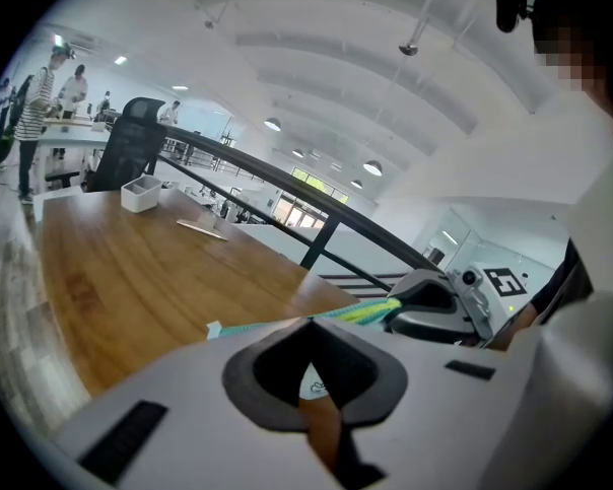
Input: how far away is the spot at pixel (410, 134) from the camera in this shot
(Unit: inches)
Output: 111.9 in.
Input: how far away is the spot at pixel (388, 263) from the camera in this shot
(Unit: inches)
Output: 83.9 in.
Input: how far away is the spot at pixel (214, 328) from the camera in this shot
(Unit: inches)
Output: 8.8 in.
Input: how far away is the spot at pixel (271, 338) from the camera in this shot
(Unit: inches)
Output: 3.0 in.
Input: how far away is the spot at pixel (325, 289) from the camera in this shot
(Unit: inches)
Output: 21.4 in.
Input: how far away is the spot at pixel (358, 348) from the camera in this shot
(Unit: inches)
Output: 2.7 in.
